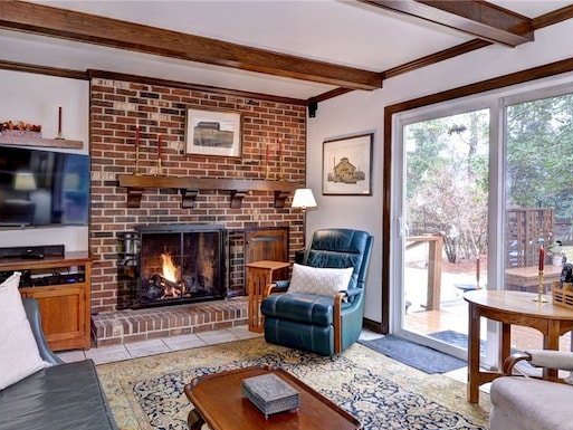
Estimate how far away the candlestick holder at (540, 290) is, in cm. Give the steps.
Endpoints: (538, 271), (543, 303)
Physical span ≈ 19.4 cm
Span in the image = √((543 - 538)² + (303 - 271)²) = 32 px
Focal length ≈ 430 px
Depth = focal length · physical span / span in the image = 430 · 19.4 / 32 = 260.7 cm
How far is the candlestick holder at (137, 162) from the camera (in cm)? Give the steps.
Endpoints: (137, 145), (136, 175)
Physical span ≈ 29.1 cm
Span in the image = √((137 - 136)² + (175 - 145)²) = 30 px
Depth = focal length · physical span / span in the image = 430 · 29.1 / 30 = 417.1 cm
